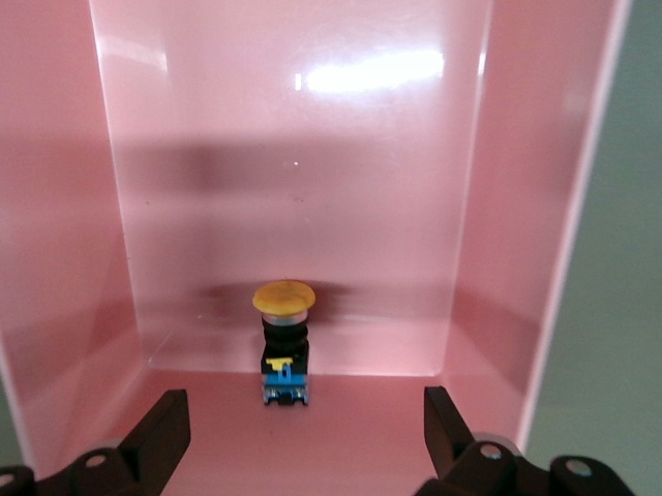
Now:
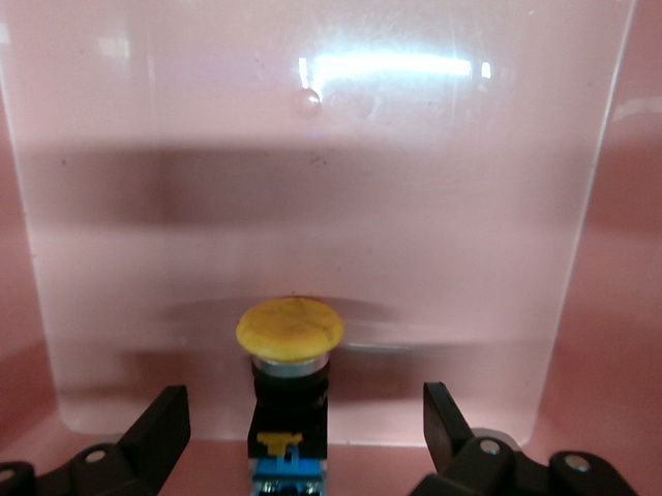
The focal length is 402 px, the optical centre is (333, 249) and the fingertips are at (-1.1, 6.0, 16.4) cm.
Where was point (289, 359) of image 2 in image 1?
[283, 314]
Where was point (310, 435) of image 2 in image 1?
[297, 359]
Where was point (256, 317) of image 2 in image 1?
[263, 292]
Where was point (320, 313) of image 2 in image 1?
[301, 289]
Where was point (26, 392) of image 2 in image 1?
[122, 330]
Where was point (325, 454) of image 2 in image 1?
[306, 371]
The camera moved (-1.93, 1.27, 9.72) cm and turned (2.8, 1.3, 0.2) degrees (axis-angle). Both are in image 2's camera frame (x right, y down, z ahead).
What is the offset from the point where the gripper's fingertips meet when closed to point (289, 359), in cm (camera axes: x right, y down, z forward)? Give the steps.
Same point in image 1: (283, 314)
Lens distortion: small
With the camera's turn undone = (283, 314) rotated by (-2.8, -1.3, -0.2) degrees = (273, 335)
Shift in y = 335 - 359 = -24 px
Pixels from centre = 335 - 249 = 86 px
Depth = (focal length × move down - pixels from centre × move ahead) / shift = (402 × 1.27 - 86 × 9.72) / (-24) = (510.54 - 835.92) / (-24) = -325.38 / (-24) = 13.6 cm
Right of the camera = (x - centre x) × depth / focal length = (289 - 333) × 13.6 / 402 = -1.5 cm
Down from the camera = (y - centre y) × depth / focal length = (359 - 249) × 13.6 / 402 = 3.7 cm
From the fingertips = (right, down, depth) - fingertips = (-1.5, 3.7, 13.6) - (-1.1, 6.0, 16.4) = (-0.4, -2.3, -2.8) cm
Would the fingertips close on that exact spot? no
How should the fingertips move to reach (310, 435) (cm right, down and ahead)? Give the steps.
Same point in image 1: (297, 359)
Lens distortion: small
With the camera's turn undone = (297, 359) rotated by (-2.8, -1.3, -0.2) degrees = (288, 381)
Shift in y = 381 - 435 = -54 px
Pixels from centre = 381 - 249 = 132 px
Depth = (focal length × move down - pixels from centre × move ahead) / shift = (402 × 1.27 - 132 × 9.72) / (-54) = (510.54 - 1283.04) / (-54) = -772.5 / (-54) = 14.3 cm
Right of the camera = (x - centre x) × depth / focal length = (310 - 333) × 14.3 / 402 = -0.8 cm
Down from the camera = (y - centre y) × depth / focal length = (435 - 249) × 14.3 / 402 = 6.6 cm
From the fingertips = (right, down, depth) - fingertips = (-0.8, 6.6, 14.3) - (-1.1, 6.0, 16.4) = (0.3, 0.6, -2.1) cm
Would the fingertips close on that exact spot? yes
